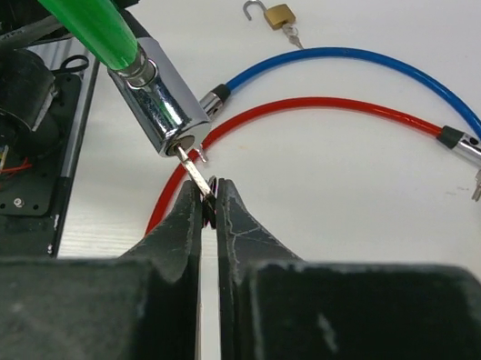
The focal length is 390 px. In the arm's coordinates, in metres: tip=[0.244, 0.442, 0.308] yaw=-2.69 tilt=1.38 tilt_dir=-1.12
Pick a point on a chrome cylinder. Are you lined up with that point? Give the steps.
Chrome cylinder: at (164, 110)
Where the gripper would land if lowered straight down: (214, 291)
Error right in the image: about -0.015 m
Error up in the image: about 0.014 m
Image right, in the arm's axes = (cos(yaw), sin(yaw)) = (cos(-2.69), sin(-2.69)) = (-0.900, -0.436)
Image up, in the arm's axes = (-sin(yaw), cos(yaw)) = (0.436, -0.900)
Move = error right * image right + error up * image up = -0.015 * (-0.900, -0.436) + 0.014 * (0.436, -0.900) = (0.020, -0.006) m
Goal = tip + move = (0.244, 0.442) + (0.020, -0.006) = (0.264, 0.436) m
Distance to move = sqrt(0.020^2 + (-0.006)^2) = 0.021 m
Lined up (within 0.02 m)? 0.021 >= 0.02, so no
